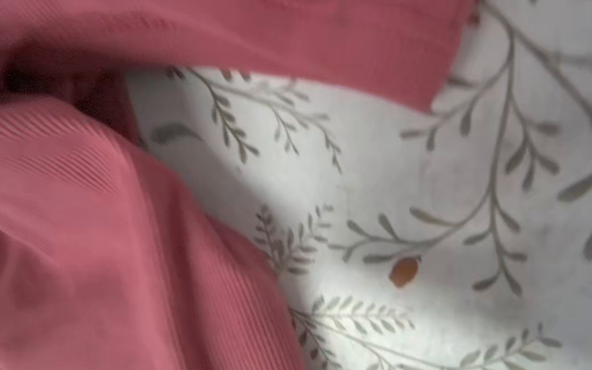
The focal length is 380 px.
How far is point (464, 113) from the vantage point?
4.24 inches

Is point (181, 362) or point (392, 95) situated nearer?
point (392, 95)

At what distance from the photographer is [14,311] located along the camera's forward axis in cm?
15.8

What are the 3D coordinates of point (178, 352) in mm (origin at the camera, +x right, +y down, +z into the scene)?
(-37, 50, 122)

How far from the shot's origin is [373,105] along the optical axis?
4.65 inches

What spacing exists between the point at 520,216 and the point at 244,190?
0.295 ft

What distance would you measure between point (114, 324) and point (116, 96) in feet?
0.274

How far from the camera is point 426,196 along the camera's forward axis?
11.5 centimetres

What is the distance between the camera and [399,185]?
0.118 meters

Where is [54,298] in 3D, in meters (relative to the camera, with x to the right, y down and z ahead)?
(-0.099, 0.044, 0.158)

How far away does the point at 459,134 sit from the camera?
0.109 meters

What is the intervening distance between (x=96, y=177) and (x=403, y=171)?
0.100 meters

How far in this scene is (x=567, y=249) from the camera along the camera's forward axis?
0.102 metres

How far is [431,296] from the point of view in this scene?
119 mm

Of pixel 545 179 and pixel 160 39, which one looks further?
pixel 160 39

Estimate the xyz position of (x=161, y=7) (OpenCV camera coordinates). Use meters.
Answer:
(-0.038, -0.048, 0.112)

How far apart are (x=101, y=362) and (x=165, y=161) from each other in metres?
0.076

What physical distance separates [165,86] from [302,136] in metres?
0.059

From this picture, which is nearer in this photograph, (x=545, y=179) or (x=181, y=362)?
(x=545, y=179)

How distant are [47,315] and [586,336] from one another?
7.47 inches

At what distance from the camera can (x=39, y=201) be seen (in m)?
0.133
